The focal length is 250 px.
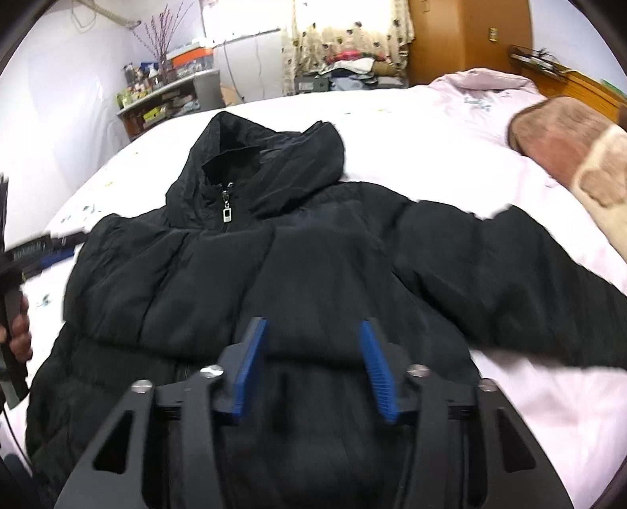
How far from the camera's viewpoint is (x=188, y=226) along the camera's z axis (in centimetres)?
28.4

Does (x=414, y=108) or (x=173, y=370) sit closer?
(x=173, y=370)

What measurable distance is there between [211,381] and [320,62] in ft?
6.293

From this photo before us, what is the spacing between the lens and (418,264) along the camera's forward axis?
0.195 meters

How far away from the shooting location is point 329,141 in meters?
0.303

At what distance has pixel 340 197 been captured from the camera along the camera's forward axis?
0.275 m

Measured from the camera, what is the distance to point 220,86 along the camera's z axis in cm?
145.3

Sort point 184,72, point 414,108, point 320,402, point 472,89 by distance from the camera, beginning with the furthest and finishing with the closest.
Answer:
point 184,72 > point 472,89 > point 414,108 > point 320,402

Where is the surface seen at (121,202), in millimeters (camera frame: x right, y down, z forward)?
(-427, -121, 412)

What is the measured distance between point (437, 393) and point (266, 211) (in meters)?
0.256

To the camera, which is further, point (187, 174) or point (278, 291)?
point (187, 174)

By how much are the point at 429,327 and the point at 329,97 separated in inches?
36.14

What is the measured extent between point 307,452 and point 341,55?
1.788 meters

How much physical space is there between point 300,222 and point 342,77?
149.0cm

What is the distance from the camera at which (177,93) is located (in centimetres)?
129.9

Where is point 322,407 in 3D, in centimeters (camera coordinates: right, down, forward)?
(0.6, 9.6, 13.2)

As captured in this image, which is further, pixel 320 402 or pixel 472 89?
pixel 472 89

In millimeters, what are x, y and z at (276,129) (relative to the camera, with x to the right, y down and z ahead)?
(-92, -315, 556)

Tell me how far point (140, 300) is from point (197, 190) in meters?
0.191

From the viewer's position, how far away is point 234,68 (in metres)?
1.407

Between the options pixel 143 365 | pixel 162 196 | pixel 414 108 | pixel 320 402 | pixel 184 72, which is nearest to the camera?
pixel 320 402

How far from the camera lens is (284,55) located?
1276 millimetres

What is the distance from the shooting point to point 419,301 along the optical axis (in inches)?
7.26
